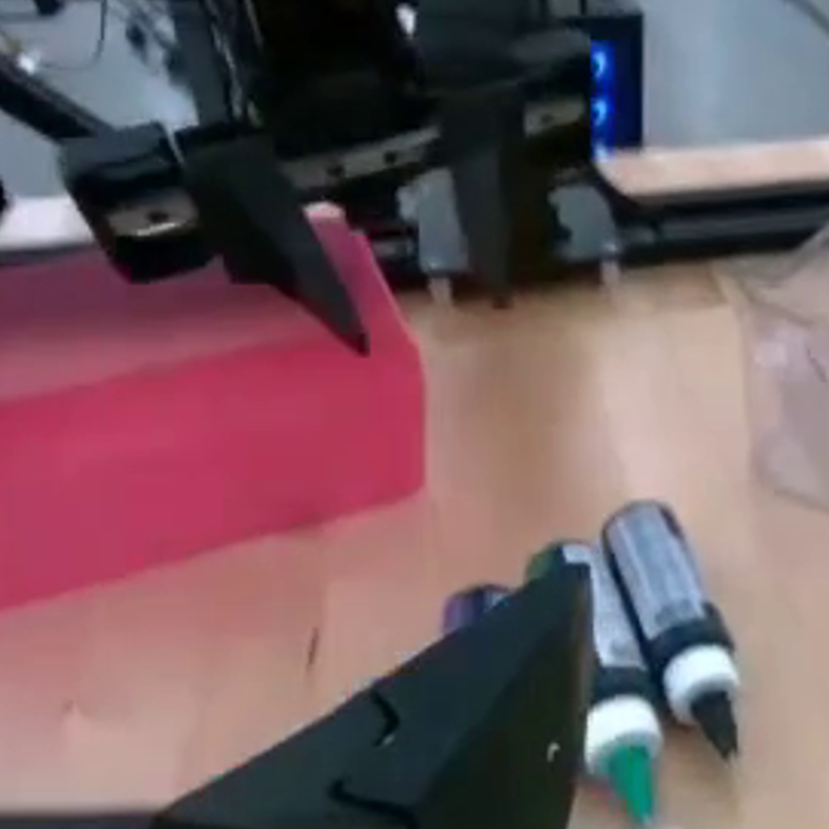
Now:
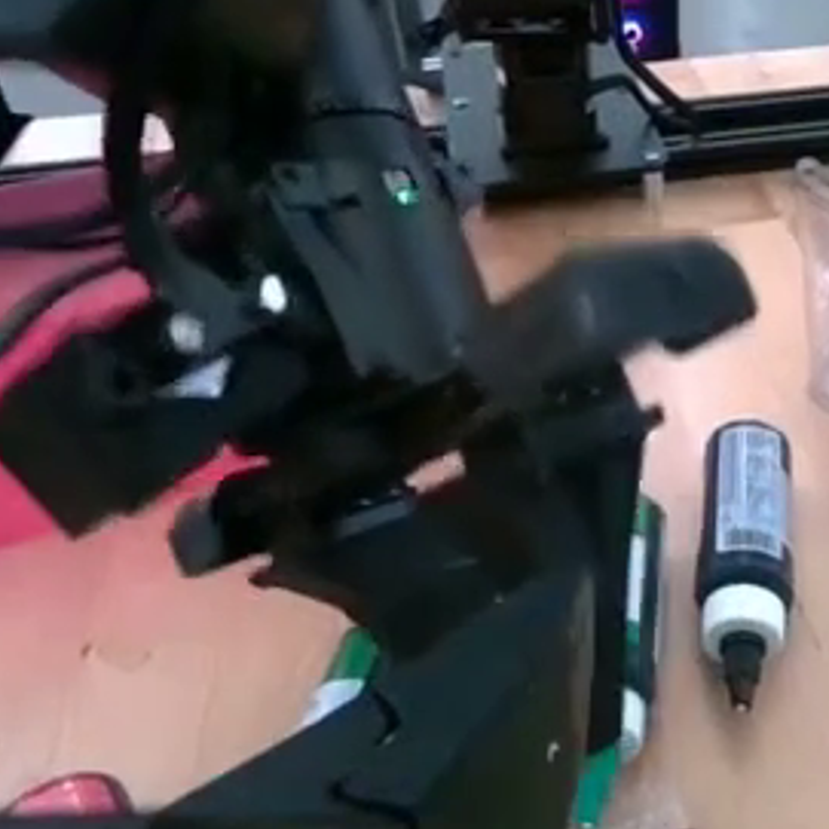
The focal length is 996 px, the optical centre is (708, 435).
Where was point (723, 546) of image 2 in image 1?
[664, 621]
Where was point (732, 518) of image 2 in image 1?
[671, 591]
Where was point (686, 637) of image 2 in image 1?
[644, 702]
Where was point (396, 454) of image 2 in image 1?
moved
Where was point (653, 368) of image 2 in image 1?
[606, 445]
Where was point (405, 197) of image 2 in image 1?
moved
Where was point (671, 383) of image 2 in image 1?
[623, 460]
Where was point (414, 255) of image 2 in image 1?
moved
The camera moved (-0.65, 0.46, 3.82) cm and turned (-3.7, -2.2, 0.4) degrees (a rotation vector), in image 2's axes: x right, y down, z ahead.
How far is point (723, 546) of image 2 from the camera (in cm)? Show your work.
In image 1: (664, 621)
Lens distortion: small
With the camera's turn undone = (664, 621) rotated by (3.7, 2.2, -0.4) degrees = (704, 555)
Parallax in x = 704 - 723 = -19 px
Pixels from centre = 704 - 708 = -4 px
Depth = (focal length · move right - pixels from centre · move ahead) / parallax = (996 · (-0.65) - (-4) · 3.82) / (-19) = (-647.4 - (-15.28)) / (-19) = -632.12 / (-19) = 33.3 cm
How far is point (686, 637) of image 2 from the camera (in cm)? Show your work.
In image 1: (644, 702)
Lens distortion: small
With the camera's turn undone = (644, 702) rotated by (3.7, 2.2, -0.4) degrees = (685, 634)
Parallax in y = 634 - 637 = -3 px, too small to triangulate
Estimated depth ≈ 35.3 cm
